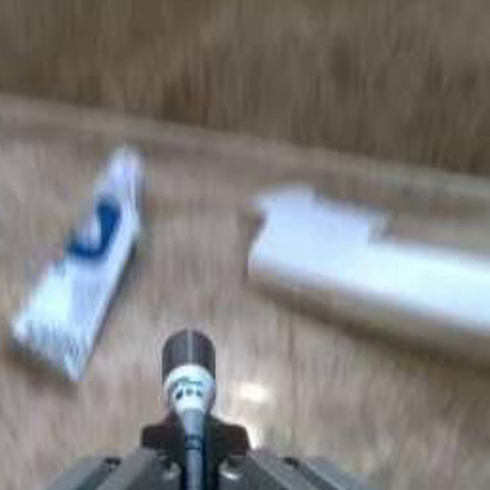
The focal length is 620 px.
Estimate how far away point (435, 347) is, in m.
0.306
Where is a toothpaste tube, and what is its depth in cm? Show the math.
Location: (60, 323)
Endpoints: (41, 358), (138, 192)
Size in pixels = sqrt((138 - 41)^2 + (358 - 192)^2) = 192 px
Physical size: about 11.5 cm
Depth = focal length * physical size / size in pixels = 620 * 11.5 / 192 = 37.1 cm
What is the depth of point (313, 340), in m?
0.329
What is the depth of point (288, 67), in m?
0.450
